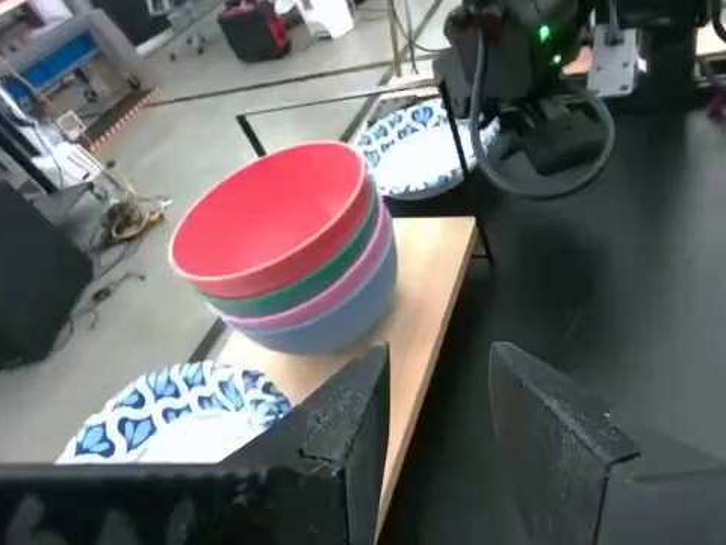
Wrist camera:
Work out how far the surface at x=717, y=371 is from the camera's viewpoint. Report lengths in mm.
310 mm
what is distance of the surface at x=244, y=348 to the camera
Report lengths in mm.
439 mm
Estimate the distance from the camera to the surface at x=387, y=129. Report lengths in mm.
635 mm
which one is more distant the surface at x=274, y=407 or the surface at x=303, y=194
The surface at x=303, y=194
